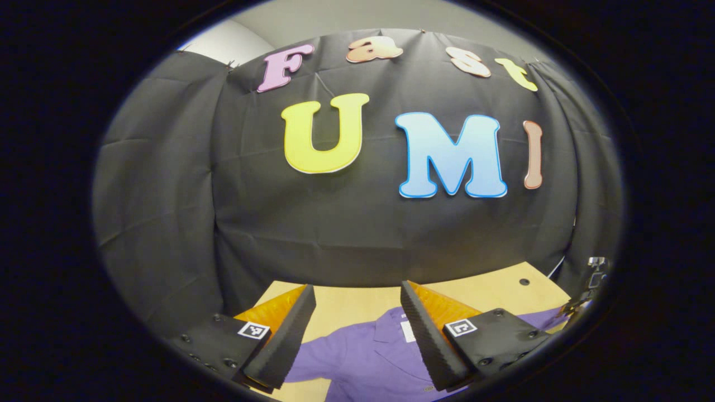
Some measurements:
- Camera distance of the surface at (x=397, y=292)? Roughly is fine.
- approx. 60cm
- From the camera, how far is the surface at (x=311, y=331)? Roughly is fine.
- approx. 39cm
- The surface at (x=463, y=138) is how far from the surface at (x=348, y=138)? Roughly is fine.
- approx. 43cm
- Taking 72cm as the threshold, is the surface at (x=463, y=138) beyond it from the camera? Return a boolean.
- false
